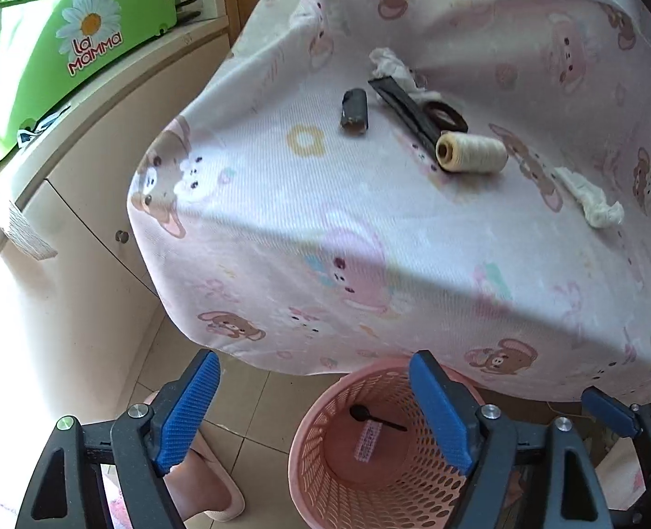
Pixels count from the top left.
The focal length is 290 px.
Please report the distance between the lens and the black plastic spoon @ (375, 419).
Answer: 0.439 meters
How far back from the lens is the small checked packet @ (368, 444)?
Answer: 0.392 meters
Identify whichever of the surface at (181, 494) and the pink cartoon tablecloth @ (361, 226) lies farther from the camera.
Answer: The surface at (181, 494)
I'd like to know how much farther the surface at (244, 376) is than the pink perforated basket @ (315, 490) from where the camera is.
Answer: 0.208 meters
